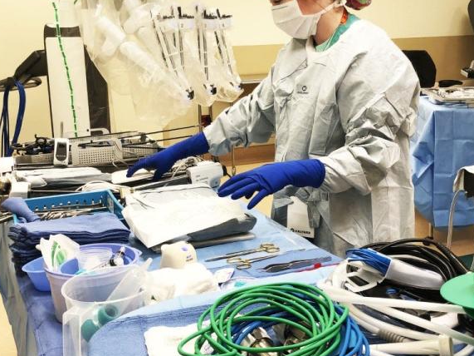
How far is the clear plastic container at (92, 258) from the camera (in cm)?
140.7
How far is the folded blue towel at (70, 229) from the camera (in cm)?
156.2
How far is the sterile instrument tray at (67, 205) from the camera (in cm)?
192.3
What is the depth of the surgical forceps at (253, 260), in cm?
156.4
